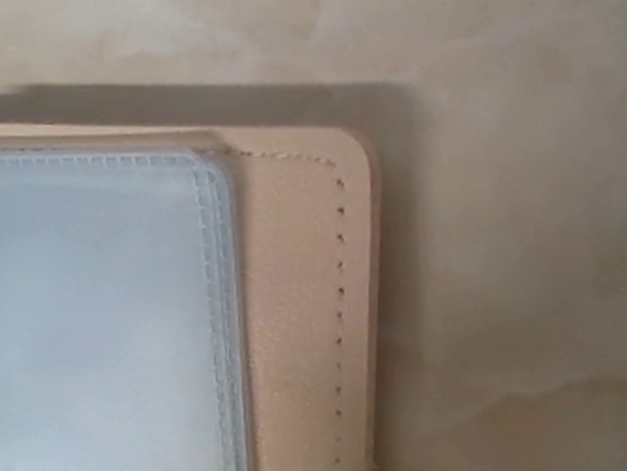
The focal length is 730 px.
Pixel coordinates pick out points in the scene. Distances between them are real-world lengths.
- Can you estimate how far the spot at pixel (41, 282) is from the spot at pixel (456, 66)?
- 6.0 cm
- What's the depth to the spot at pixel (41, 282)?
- 9.9 cm
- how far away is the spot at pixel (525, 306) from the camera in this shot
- 8.0 cm
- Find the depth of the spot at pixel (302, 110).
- 8.9 cm
